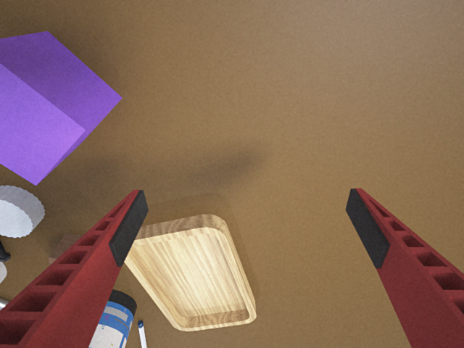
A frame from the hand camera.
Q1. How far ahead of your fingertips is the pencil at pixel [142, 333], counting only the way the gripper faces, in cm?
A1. 7.7 cm along the approach axis.

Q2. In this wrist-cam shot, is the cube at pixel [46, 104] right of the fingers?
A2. No.

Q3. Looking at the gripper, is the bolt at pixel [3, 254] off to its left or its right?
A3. Hmm, left.

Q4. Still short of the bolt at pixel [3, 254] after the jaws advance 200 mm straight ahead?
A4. No.

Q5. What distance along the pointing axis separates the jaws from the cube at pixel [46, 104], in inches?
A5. 0.7 in or so.

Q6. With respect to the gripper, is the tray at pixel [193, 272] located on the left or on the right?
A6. left

